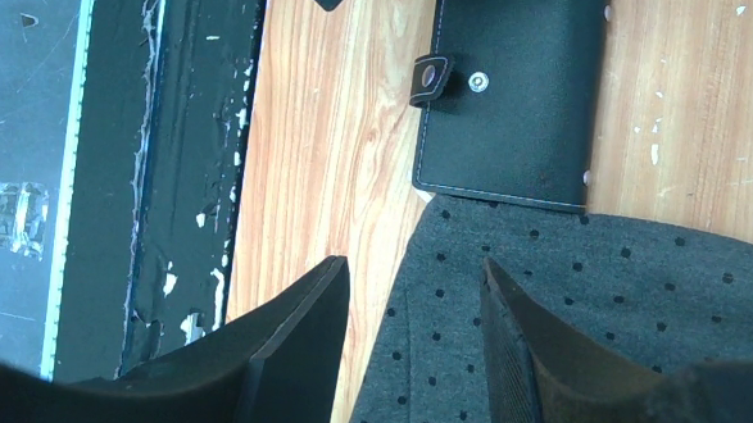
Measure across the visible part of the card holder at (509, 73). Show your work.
Real span ≈ 8.2 cm
Edge pixels: (413, 70), (596, 92)
Apparent span = sqrt((596 - 413)^2 + (92 - 70)^2) = 184 px
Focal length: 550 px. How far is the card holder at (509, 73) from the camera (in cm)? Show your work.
Depth = focal length * real span / apparent span = 550 * 8.2 / 184 = 24.5 cm
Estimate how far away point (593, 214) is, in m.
0.245
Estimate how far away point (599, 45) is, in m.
0.238
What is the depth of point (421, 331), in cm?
26.7
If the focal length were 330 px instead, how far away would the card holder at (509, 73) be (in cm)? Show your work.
Depth = focal length * real span / apparent span = 330 * 8.2 / 184 = 14.7 cm
